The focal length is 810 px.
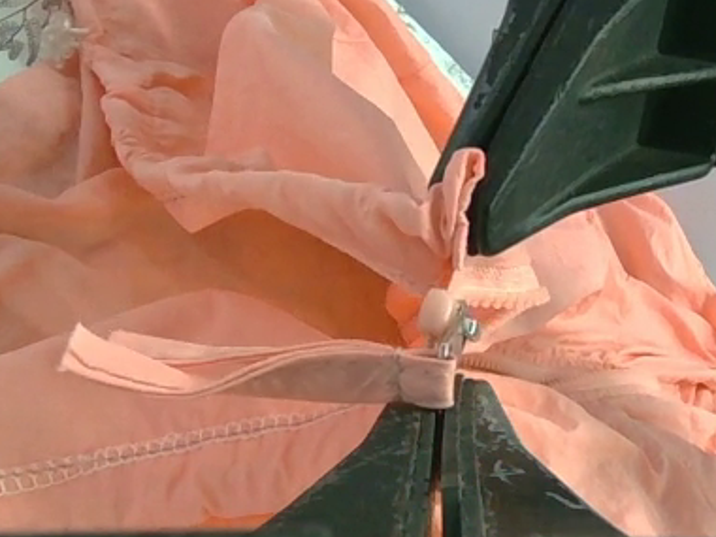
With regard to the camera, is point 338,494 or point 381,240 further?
point 381,240

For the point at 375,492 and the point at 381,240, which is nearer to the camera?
the point at 375,492

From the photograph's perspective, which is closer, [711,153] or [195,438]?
[711,153]

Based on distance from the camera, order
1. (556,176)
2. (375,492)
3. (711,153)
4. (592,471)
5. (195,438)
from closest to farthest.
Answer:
(375,492) → (556,176) → (711,153) → (195,438) → (592,471)

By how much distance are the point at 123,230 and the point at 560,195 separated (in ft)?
0.526

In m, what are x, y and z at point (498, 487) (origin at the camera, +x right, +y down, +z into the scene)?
(0.016, 0.024, 0.088)

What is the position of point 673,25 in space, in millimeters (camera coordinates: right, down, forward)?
(67, -52, 166)

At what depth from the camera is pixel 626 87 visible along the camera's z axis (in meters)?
0.155

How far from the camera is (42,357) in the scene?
208 millimetres

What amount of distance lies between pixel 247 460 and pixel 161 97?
0.451 feet

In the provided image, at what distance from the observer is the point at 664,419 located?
43.7 cm

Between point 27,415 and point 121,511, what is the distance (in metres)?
0.031

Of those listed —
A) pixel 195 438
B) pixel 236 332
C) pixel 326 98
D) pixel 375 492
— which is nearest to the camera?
pixel 375 492

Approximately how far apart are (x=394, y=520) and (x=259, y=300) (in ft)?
0.682

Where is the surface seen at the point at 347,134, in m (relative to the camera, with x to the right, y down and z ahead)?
(-0.002, -0.038, 0.234)

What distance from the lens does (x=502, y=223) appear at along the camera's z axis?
0.142 m

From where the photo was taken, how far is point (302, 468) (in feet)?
0.724

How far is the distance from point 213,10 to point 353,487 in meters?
0.260

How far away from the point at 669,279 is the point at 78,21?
1.428 ft

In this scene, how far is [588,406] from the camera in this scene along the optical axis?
393mm

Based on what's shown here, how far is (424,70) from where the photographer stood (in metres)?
0.462

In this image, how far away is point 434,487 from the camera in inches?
3.65

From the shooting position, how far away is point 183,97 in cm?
29.4
